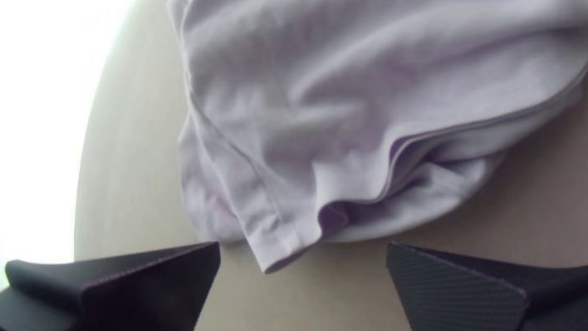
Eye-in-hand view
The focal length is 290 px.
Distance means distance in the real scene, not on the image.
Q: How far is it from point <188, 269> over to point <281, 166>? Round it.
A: 0.08 meters
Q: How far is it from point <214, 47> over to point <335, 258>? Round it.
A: 0.15 meters
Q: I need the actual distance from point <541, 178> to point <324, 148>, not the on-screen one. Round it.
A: 0.13 meters
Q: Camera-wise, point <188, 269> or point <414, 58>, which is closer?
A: Point <188, 269>
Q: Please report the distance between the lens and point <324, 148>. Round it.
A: 0.15 meters
